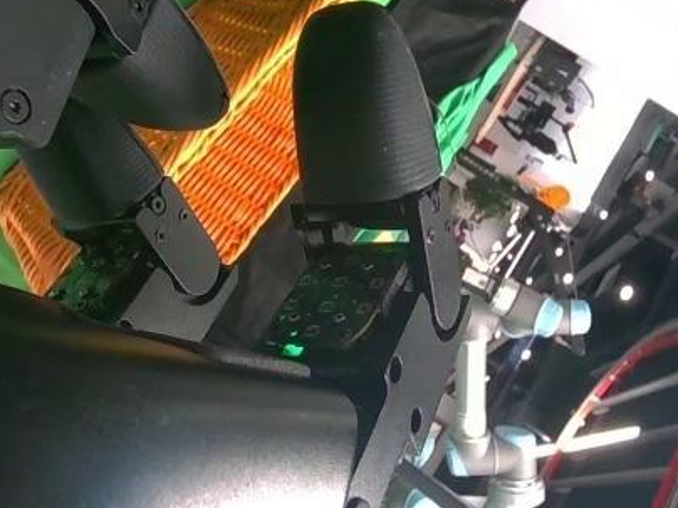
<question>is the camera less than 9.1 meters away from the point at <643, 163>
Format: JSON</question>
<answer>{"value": true}</answer>
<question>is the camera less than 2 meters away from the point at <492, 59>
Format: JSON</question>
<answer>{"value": true}</answer>
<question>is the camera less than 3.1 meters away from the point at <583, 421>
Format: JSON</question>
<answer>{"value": false}</answer>
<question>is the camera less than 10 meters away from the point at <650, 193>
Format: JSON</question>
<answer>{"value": true}</answer>
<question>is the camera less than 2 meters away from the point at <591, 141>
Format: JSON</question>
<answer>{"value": false}</answer>
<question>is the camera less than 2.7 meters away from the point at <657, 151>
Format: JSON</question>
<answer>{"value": false}</answer>
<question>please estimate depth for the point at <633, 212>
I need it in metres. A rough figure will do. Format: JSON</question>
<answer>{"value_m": 5.8}</answer>
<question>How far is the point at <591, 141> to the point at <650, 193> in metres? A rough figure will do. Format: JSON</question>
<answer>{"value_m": 0.9}</answer>
